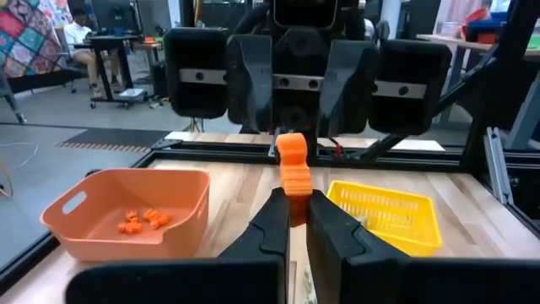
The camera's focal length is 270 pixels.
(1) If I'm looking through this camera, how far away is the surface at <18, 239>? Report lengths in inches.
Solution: The surface at <18, 239> sits about 63.0 in away.
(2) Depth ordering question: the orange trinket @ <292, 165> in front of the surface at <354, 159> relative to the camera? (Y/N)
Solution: Y
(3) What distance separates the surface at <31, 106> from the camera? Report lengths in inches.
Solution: Approximately 159.7 in.
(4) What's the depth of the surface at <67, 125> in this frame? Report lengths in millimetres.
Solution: The depth is 3320 mm.
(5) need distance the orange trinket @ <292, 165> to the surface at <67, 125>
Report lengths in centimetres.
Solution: The distance is about 410.6 cm.
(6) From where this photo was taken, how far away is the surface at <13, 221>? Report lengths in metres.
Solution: 1.739 m from the camera.
